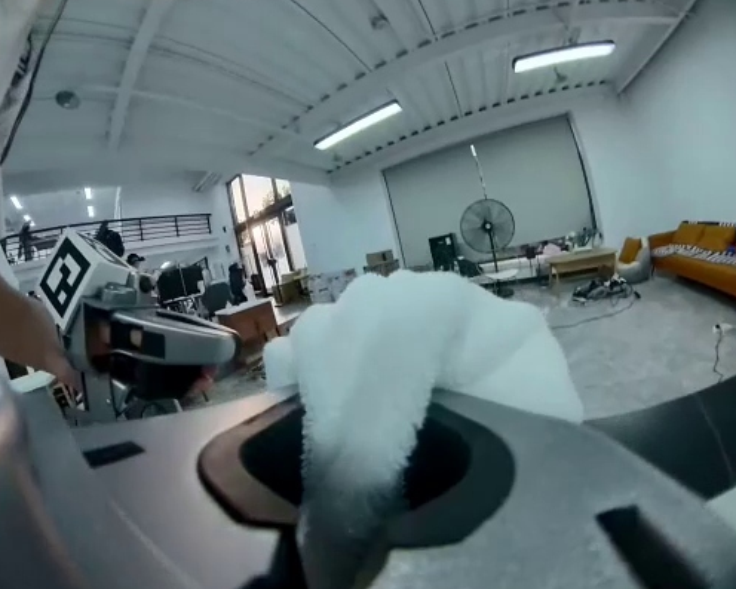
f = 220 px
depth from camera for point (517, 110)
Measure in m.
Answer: 2.49 m
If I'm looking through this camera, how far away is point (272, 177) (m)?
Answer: 3.18 m
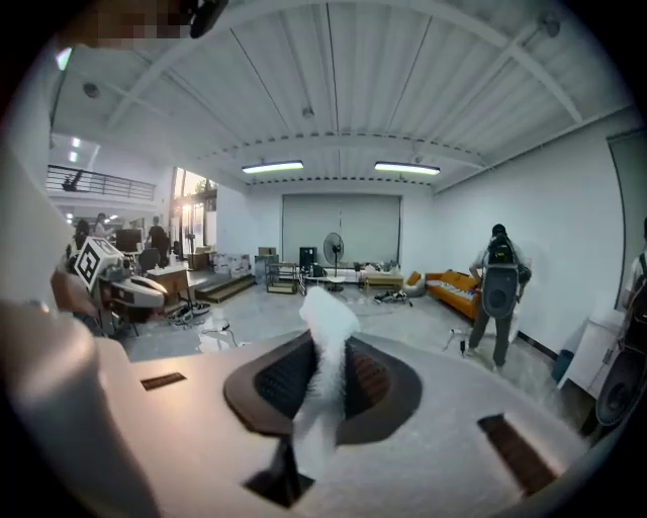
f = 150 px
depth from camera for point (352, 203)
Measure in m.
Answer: 4.26 m
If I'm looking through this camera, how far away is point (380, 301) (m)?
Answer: 2.99 m
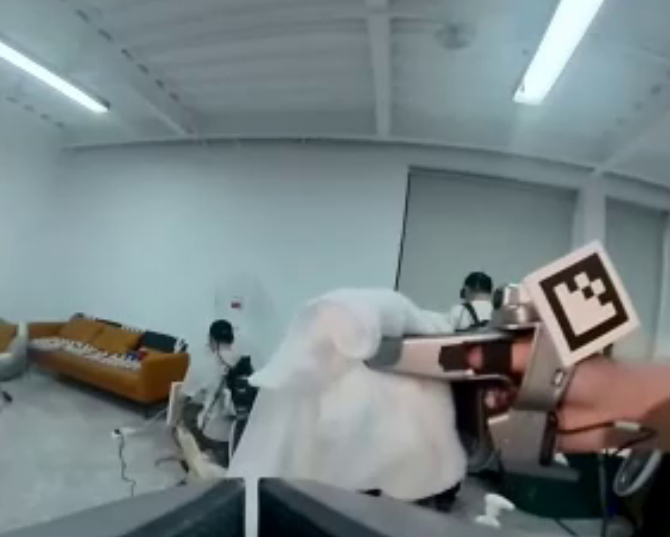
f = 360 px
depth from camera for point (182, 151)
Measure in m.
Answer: 3.49 m
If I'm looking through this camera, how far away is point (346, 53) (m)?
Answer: 2.36 m
